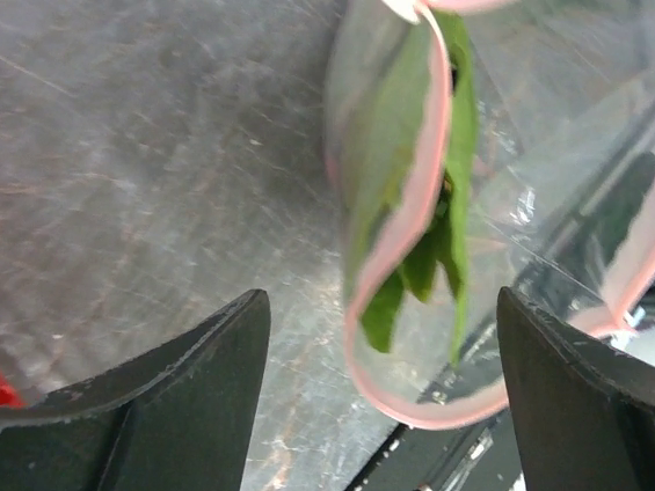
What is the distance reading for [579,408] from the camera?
0.082 metres

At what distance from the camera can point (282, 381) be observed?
13.92 inches

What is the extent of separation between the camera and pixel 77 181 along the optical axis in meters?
0.319

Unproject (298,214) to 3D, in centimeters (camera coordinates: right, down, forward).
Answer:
(-1.9, -2.2, 36.1)

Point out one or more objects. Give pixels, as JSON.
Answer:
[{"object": "green food", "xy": [388, 133]}, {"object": "pink zipper strip", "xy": [413, 207]}]

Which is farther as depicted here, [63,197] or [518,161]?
[518,161]

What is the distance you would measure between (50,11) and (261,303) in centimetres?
27.6

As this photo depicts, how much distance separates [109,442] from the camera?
0.224 feet

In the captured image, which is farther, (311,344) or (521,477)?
(521,477)

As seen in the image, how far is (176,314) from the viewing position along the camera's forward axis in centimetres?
33.4

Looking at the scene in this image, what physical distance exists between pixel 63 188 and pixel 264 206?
120 millimetres

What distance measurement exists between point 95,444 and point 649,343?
0.536 meters

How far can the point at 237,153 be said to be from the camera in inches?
13.73

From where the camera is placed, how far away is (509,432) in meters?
0.408

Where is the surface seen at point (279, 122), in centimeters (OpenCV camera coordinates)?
(-3.2, -8.7, 35.8)

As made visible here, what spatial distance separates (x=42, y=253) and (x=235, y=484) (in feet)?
0.810

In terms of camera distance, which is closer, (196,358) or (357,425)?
(196,358)

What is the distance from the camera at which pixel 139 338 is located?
32.8 cm
